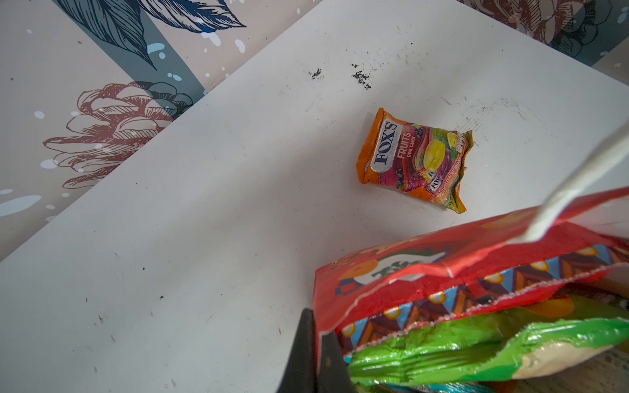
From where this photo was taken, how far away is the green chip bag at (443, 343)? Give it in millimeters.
126 millimeters.
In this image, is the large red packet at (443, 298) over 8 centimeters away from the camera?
Yes.
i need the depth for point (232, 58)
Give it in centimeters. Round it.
It's 48 centimeters away.
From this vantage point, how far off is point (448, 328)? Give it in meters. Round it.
I'd estimate 0.13 meters.
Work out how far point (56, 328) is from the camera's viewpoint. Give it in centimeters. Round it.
Roughly 35 centimeters.
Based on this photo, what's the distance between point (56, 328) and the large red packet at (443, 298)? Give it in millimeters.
I'd say 543 millimeters.
